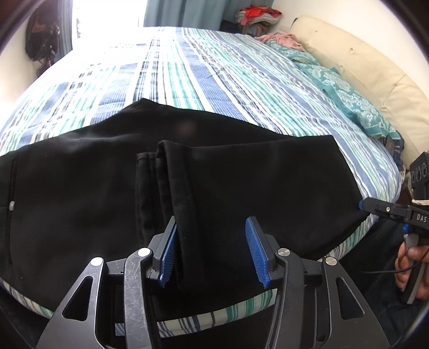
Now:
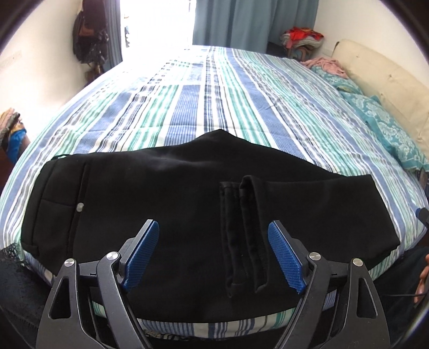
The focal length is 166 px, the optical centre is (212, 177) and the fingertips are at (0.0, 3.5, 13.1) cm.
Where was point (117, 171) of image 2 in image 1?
[37, 160]
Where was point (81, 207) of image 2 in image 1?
[12, 206]
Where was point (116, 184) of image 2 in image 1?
[37, 174]
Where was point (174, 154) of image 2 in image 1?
[94, 133]
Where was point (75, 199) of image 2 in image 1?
[8, 198]
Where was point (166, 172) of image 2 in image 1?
[79, 152]
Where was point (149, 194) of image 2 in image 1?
[64, 178]
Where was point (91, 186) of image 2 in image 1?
[18, 182]
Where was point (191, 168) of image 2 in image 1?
[106, 144]
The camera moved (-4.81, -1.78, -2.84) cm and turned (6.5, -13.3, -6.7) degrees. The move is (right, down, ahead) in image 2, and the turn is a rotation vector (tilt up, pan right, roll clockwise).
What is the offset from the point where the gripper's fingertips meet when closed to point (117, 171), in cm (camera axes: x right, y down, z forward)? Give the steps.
Match in image 1: (37, 160)
Lens distortion: too large to triangulate
Depth ≈ 18.1 cm
Right of the camera ≈ -11.7 cm
Down from the camera ≈ -0.8 cm
Offset = (right, down, depth) − fingertips = (-11.7, -0.8, 18.1) − (0.0, 3.5, 13.1) = (-11.7, -4.3, 5.0) cm
Would the fingertips close on that exact spot? no
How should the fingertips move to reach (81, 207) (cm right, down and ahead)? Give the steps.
Match in image 1: (12, 206)
Lens distortion: too large to triangulate
Depth ≈ 14.7 cm
Right of the camera ≈ -15.3 cm
Down from the camera ≈ 3.5 cm
Offset = (right, down, depth) − fingertips = (-15.3, 3.5, 14.7) − (0.0, 3.5, 13.1) = (-15.3, 0.0, 1.6) cm
Would the fingertips close on that exact spot? no
